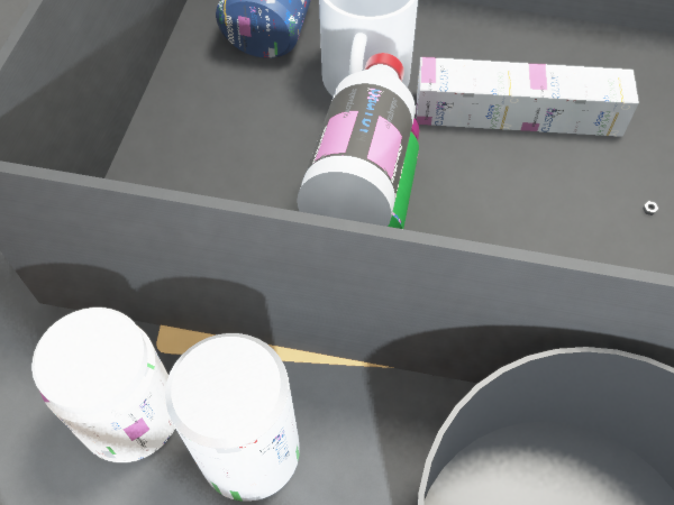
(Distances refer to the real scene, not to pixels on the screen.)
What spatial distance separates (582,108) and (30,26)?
16.57 inches

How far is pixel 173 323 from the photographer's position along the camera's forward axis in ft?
1.822

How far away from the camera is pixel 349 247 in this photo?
0.415m

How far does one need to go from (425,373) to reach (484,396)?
0.357 feet

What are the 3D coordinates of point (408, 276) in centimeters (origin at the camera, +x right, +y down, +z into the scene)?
(4.1, 1.4, 42.9)

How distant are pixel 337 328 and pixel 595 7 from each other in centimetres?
42.9

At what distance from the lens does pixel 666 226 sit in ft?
1.969

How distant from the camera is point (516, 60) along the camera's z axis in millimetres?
699

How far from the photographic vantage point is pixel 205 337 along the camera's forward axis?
21.91 inches

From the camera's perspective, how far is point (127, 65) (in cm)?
63.7

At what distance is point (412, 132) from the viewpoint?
0.596 m

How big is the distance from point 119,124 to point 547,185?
361mm

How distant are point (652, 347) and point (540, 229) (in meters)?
0.178

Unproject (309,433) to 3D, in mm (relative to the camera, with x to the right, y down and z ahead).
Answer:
(-19, 124, 518)

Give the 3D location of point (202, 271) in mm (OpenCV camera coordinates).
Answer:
(-83, 12, 475)

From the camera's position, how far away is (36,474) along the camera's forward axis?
507 mm

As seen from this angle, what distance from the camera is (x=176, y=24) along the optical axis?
2.380 feet
